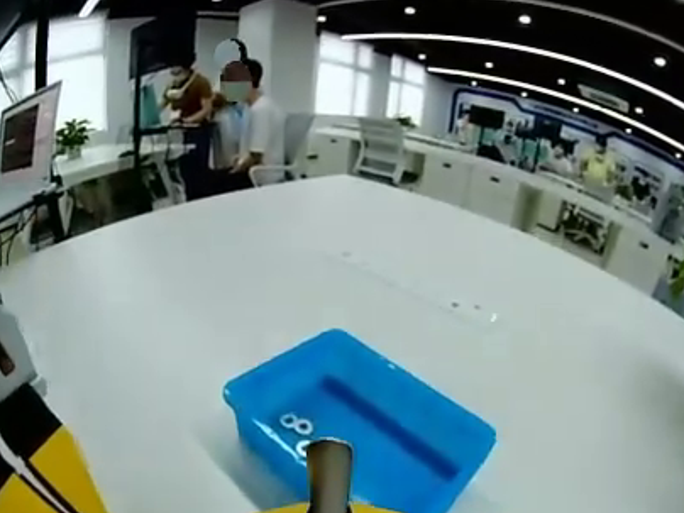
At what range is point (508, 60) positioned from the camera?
4.31 meters

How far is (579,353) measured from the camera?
0.41 m

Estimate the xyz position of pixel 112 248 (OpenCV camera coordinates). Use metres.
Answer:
(-0.425, -0.035, 0.573)

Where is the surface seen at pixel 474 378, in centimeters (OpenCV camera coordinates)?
(14.5, 12.6, 34.9)

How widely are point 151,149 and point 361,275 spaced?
1916mm

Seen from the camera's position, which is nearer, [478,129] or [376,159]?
[376,159]

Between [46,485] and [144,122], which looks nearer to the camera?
[46,485]

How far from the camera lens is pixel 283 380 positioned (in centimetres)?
27.7

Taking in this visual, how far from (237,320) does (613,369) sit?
20.44 inches

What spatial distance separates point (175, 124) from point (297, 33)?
112.90 inches

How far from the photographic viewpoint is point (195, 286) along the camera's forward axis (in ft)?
1.52

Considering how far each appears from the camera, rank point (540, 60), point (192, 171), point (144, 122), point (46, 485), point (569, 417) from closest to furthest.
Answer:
point (46, 485)
point (569, 417)
point (144, 122)
point (192, 171)
point (540, 60)

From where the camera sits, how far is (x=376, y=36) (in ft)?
15.13

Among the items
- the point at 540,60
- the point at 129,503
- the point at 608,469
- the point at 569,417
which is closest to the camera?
the point at 129,503

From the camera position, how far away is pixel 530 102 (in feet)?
16.09

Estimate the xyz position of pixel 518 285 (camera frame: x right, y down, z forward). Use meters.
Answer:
(0.315, 0.039, 0.582)

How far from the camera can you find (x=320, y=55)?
454.3 centimetres

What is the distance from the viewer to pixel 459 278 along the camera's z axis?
1.873 feet

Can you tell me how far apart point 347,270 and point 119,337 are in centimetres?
34.0

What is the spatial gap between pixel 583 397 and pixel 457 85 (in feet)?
21.43

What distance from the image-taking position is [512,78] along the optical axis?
191.54 inches

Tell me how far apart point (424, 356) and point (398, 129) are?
2584mm
